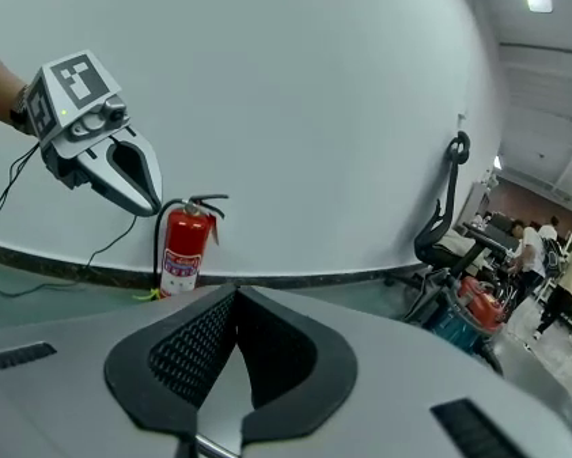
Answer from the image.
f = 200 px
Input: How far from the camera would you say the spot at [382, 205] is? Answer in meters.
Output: 1.164 m
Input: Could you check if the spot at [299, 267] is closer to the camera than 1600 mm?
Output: yes
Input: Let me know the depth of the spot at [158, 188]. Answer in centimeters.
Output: 21.2 cm
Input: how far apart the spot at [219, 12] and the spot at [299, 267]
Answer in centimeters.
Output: 110.0 cm
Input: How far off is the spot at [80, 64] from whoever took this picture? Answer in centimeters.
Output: 10.8 cm
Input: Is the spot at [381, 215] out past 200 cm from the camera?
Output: no
